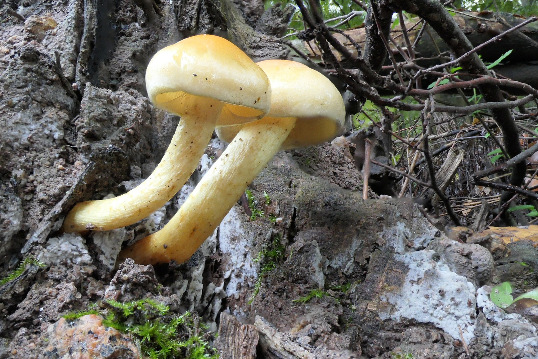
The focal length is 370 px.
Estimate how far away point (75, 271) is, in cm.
12.5
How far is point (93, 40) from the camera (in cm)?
17.6
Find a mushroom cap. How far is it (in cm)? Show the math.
Pixel: (300, 104)
Edges: (219, 123), (344, 114)
Size in the image = √((344 − 219)² + (123 − 114)²) = 125 px
Physical size ≈ 4.5 cm
Depth = focal length × physical size ÷ size in the image = 370 × 4.5 ÷ 125 = 13.3 cm
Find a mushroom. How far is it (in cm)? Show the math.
Pixel: (247, 158)
Edges: (145, 263), (325, 77)
Size in the image = √((325 − 145)² + (263 − 77)²) = 259 px
Physical size ≈ 9.6 cm
Depth = focal length × physical size ÷ size in the image = 370 × 9.6 ÷ 259 = 13.7 cm
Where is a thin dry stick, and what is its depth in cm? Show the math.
Pixel: (431, 162)
Edges: (426, 100), (455, 224)
Size in the image = √((455 − 426)² + (224 − 100)²) = 127 px
Physical size ≈ 7.3 cm
Depth = focal length × physical size ÷ size in the image = 370 × 7.3 ÷ 127 = 21.3 cm
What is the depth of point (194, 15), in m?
0.202
